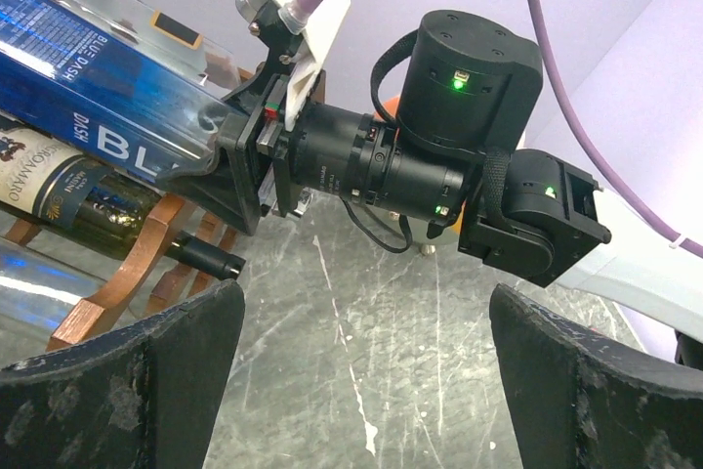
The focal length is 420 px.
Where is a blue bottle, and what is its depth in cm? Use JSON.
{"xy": [57, 73], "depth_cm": 25.6}
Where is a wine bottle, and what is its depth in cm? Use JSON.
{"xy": [31, 173], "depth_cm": 34.7}
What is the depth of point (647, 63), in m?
0.842
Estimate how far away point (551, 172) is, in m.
0.273
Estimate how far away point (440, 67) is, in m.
0.205
